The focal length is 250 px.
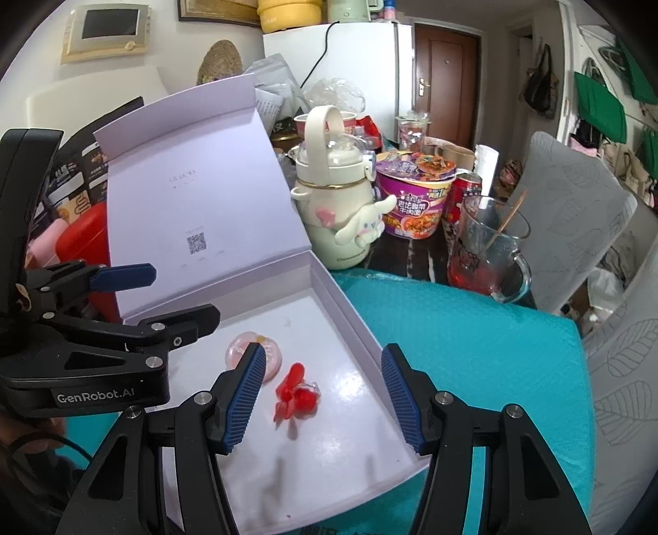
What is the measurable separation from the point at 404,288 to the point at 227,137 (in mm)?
280

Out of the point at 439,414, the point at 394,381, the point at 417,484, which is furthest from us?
the point at 417,484

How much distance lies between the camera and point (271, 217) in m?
0.252

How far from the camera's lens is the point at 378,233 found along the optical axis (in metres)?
0.281

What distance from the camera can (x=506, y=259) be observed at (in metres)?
0.215

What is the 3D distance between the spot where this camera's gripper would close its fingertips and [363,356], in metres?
0.089

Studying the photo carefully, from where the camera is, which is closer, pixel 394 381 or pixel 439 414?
pixel 439 414

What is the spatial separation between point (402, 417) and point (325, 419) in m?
0.128

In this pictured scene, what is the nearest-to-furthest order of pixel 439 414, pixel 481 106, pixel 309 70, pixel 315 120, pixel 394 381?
pixel 439 414 < pixel 394 381 < pixel 315 120 < pixel 309 70 < pixel 481 106

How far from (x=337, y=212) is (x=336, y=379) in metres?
0.164

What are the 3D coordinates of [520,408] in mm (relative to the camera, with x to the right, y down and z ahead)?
(69, 45, 60)

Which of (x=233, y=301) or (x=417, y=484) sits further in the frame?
(x=233, y=301)

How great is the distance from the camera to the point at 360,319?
0.194 meters

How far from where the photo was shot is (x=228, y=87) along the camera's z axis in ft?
0.763

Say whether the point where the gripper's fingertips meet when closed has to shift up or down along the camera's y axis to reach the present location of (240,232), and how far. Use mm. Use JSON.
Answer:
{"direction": "up", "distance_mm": 85}

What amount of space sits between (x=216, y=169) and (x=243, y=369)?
0.241 m

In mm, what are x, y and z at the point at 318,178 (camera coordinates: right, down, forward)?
(-5, -100, 234)

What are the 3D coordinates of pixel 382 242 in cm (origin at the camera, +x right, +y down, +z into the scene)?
(8.9, -5.7, 37.2)

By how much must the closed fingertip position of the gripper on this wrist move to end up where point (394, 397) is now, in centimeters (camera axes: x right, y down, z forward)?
(2.9, 1.3, -3.3)

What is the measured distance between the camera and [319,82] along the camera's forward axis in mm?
456

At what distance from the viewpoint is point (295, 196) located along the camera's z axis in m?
0.252

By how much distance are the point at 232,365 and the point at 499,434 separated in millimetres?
219

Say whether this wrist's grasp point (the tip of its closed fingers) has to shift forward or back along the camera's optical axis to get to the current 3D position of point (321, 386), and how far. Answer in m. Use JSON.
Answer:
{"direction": "forward", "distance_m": 0.082}

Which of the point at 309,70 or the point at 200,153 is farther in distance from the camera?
the point at 309,70

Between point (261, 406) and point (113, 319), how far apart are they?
0.243m

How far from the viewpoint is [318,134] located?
0.666ft

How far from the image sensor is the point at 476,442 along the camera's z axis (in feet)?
0.202
